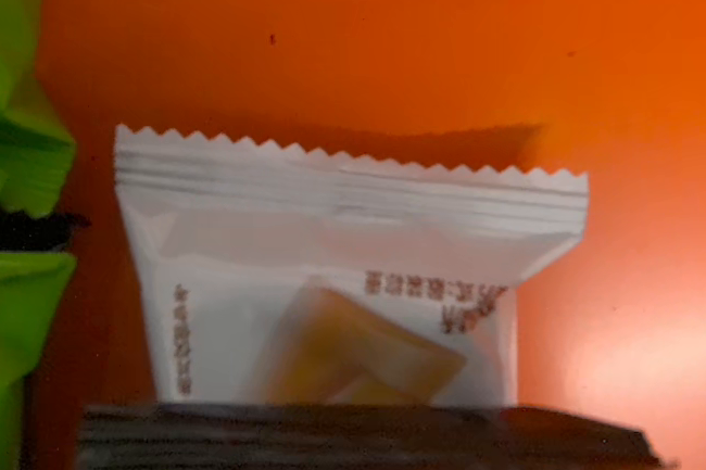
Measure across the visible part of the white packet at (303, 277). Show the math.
Actual span ≈ 4.7 cm
Edge pixels: (135, 263), (515, 296)
Apparent span = √((515 − 135)² + (296 − 263)²) = 381 px
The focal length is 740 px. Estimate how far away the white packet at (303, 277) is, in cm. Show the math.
Distance from the camera = focal length × actual span / apparent span = 740 × 4.7 / 381 = 9.1 cm
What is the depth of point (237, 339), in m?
0.089
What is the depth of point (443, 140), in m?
0.097
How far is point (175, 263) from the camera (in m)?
0.089
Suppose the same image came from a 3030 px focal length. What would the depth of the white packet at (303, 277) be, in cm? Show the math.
Distance from the camera = focal length × actual span / apparent span = 3030 × 4.7 / 381 = 37.4 cm
